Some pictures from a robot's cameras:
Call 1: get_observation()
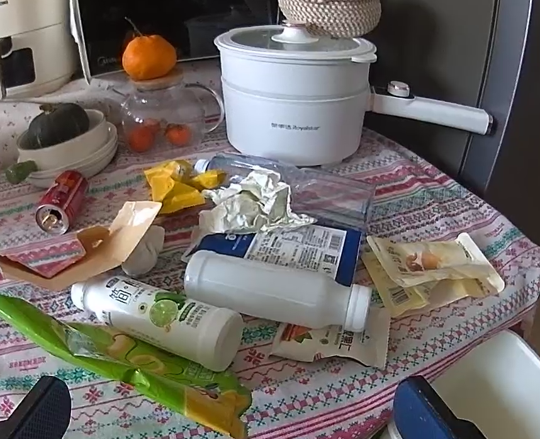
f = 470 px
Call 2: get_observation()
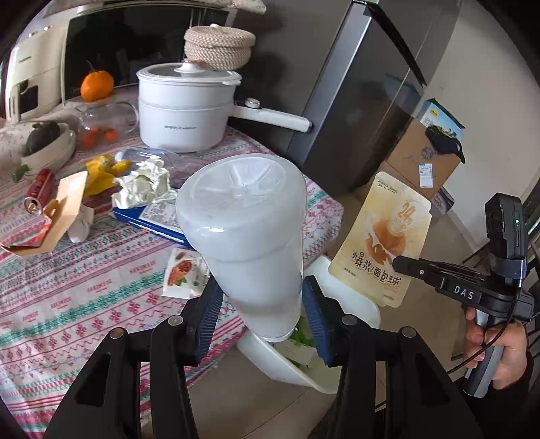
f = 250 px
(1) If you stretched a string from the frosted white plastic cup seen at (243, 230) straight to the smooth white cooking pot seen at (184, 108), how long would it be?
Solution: 14.9 inches
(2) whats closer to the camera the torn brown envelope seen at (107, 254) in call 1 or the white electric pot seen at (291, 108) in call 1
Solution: The torn brown envelope
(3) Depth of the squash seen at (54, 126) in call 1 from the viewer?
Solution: 20.1 inches
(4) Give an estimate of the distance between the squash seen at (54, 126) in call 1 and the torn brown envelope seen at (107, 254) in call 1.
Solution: 10.9 inches
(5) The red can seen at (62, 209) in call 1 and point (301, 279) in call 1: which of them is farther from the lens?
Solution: The red can seen at (62, 209) in call 1
